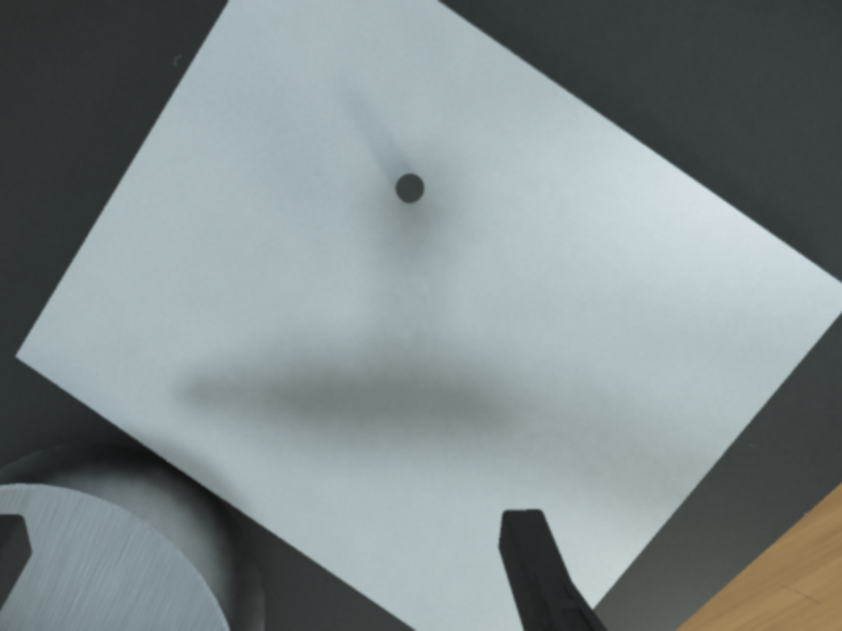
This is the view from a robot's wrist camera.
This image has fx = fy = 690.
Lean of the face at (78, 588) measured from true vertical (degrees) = 90
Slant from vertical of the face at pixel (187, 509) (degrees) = 1
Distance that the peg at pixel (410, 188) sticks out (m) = 0.014
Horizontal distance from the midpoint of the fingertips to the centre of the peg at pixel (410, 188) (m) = 0.070
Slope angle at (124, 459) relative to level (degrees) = 88
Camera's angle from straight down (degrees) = 8
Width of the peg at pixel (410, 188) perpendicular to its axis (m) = 0.006
